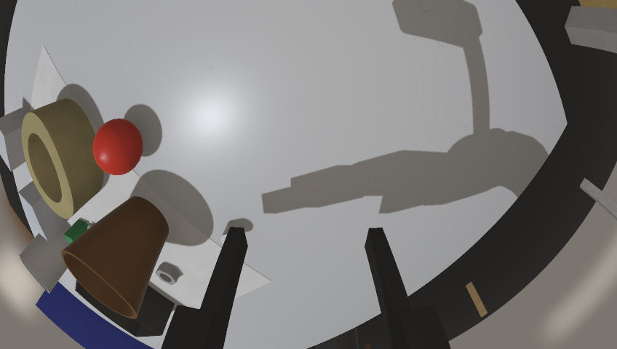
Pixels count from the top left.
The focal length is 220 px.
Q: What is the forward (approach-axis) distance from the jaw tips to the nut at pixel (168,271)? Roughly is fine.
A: Close to 2 centimeters.
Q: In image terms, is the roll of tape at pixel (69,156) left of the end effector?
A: yes
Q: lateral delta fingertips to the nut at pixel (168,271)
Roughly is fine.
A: 16 centimeters to the left, roughly.
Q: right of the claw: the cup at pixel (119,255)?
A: no
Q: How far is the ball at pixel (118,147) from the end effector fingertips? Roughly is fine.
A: Estimated at 14 centimeters.
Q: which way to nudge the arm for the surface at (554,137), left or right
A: Hmm, right.
